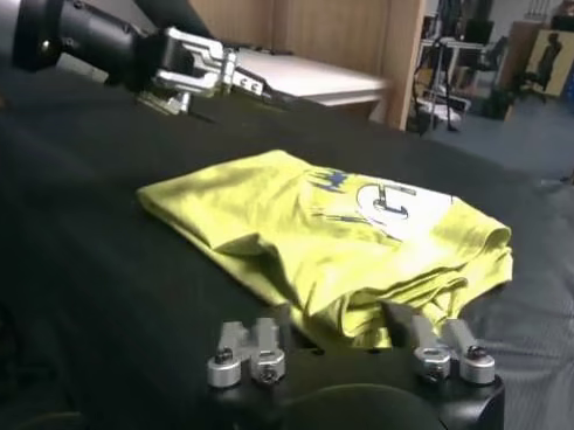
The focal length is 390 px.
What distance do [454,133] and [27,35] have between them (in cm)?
403.5

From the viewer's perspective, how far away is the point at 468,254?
278mm

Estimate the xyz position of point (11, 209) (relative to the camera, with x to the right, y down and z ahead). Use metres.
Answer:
(-0.251, -0.005, 0.371)

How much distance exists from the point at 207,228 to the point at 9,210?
0.195 metres

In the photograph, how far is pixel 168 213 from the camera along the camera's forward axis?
339 mm

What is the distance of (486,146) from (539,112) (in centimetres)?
235.1

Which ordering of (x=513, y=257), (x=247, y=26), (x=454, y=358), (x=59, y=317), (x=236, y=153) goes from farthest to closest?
(x=247, y=26) > (x=236, y=153) > (x=513, y=257) > (x=59, y=317) > (x=454, y=358)

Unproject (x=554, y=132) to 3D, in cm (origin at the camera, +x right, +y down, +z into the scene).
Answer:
(308.9, -95.3, 417.9)

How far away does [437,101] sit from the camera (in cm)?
441.7

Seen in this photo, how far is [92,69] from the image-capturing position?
11.64 inches

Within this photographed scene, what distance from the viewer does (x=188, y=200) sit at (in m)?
0.345

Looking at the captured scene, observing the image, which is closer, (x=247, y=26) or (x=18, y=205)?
(x=18, y=205)

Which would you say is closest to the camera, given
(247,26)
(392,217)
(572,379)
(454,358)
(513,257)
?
(454,358)

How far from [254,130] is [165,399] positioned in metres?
0.492

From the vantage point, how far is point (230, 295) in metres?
0.279

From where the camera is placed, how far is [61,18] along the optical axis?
0.907 feet

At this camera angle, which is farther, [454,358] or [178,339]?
[178,339]

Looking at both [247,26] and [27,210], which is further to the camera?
[247,26]

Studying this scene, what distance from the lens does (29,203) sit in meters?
0.379

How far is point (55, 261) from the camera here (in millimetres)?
308

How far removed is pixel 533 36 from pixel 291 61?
6.367 metres

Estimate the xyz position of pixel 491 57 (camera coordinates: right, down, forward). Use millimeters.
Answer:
(3270, -2513, 5894)

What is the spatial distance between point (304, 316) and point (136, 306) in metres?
0.114
